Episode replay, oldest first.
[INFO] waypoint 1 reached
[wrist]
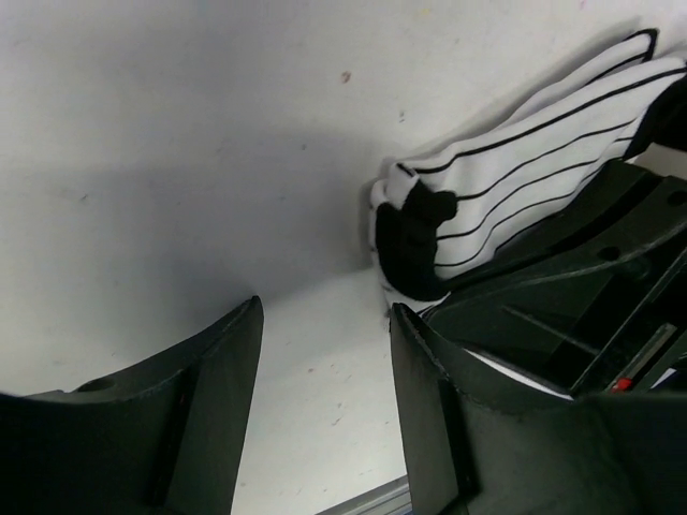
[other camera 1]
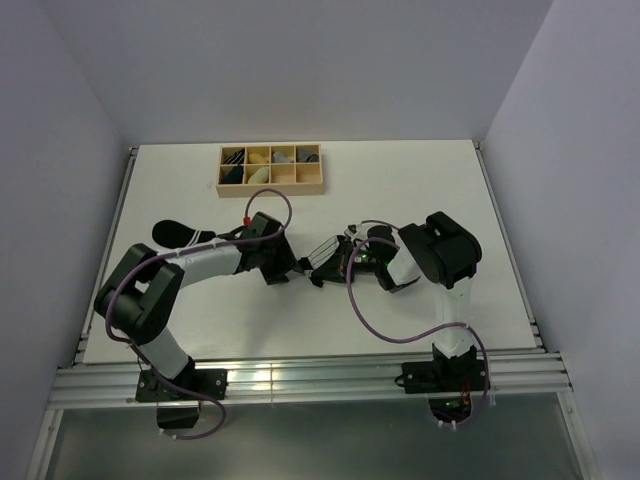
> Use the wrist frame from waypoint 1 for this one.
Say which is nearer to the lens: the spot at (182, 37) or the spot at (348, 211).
The spot at (182, 37)
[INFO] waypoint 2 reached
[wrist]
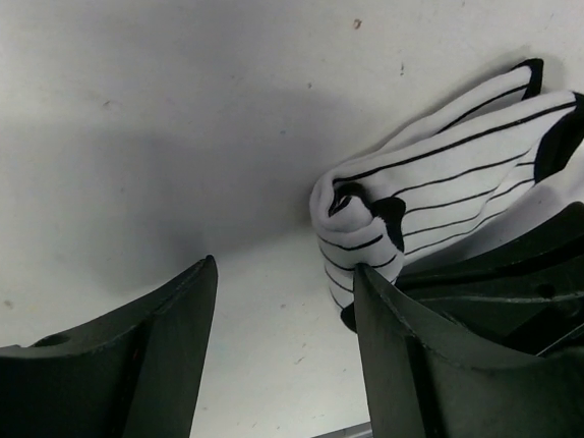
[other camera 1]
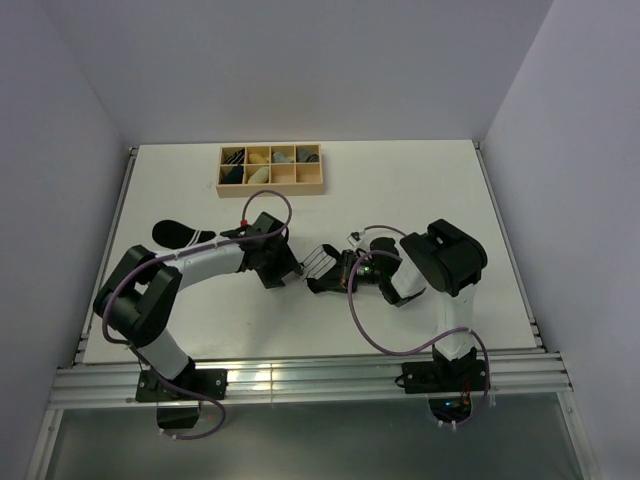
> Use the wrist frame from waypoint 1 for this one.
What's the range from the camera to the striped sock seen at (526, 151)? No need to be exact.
16 cm
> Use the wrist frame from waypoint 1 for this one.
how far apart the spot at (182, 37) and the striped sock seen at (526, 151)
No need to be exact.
13 cm
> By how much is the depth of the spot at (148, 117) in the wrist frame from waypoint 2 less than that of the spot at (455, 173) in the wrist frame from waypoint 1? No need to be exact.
4 cm
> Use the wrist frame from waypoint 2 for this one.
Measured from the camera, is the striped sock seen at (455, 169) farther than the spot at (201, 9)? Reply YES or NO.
YES
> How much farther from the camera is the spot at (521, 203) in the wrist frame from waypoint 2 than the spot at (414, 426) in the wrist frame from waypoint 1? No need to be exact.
13 cm
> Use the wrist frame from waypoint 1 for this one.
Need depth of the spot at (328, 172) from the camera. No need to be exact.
14 cm
